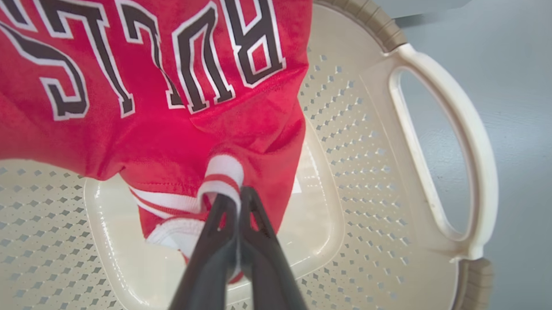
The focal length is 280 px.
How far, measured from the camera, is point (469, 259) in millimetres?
134

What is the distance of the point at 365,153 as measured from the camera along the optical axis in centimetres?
18.3

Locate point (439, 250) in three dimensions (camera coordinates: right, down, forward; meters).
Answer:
(0.082, 0.049, 0.148)

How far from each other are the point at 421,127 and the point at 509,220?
0.470 feet

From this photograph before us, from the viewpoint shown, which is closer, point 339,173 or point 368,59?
point 368,59

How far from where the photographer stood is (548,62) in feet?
1.150

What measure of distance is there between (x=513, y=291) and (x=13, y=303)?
18.67 inches

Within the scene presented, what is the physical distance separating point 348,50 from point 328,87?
0.033 metres

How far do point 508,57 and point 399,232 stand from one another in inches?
11.76

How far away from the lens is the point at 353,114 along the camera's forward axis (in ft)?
0.591

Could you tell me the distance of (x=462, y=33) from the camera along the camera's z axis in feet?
1.098

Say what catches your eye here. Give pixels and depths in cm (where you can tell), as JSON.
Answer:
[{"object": "red jersey", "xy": [105, 118]}, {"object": "basket", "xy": [381, 187], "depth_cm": 17.9}]

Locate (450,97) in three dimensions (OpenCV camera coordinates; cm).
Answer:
(7.0, -2.3, 12.1)

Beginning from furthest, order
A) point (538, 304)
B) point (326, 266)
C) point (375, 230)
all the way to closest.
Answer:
point (538, 304)
point (326, 266)
point (375, 230)

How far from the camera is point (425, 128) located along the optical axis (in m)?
0.320

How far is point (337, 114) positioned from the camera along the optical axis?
7.65 inches

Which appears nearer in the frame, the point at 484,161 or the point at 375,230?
the point at 484,161

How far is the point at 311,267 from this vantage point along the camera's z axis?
0.237 meters
